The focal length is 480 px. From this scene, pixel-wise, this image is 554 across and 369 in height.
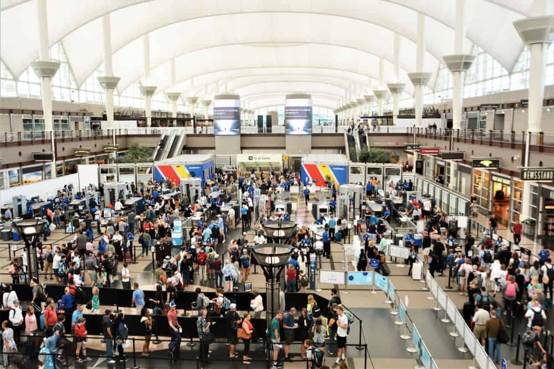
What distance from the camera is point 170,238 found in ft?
59.9

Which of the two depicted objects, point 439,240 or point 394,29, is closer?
point 439,240

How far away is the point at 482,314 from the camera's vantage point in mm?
9500

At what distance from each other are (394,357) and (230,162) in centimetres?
3292

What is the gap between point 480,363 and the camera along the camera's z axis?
27.8 feet

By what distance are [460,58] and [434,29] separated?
725 inches

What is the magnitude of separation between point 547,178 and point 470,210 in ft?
25.8

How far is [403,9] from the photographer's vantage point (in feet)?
134

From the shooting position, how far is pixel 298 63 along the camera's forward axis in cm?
6762

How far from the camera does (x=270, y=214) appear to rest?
2516 cm

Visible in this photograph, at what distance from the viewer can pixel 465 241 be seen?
612 inches

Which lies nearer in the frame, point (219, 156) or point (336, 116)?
point (219, 156)

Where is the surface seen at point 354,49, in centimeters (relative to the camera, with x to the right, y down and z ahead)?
(1001, -1735, 6141)

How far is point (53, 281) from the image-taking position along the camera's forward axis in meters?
14.6

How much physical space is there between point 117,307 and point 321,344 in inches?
220

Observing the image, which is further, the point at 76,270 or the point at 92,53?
the point at 92,53

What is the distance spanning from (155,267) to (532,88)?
56.1 feet

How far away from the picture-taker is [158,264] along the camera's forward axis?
54.1 feet

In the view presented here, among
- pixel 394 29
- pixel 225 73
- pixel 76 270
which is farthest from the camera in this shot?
pixel 225 73

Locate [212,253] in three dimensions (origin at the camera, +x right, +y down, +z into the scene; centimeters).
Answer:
(-198, 211, 1463)

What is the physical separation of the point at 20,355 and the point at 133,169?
75.9 feet

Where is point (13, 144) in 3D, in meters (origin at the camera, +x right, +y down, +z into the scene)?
(-15.22, -2.29, 27.58)

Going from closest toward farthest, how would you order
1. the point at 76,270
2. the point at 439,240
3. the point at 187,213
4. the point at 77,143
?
1. the point at 76,270
2. the point at 439,240
3. the point at 187,213
4. the point at 77,143
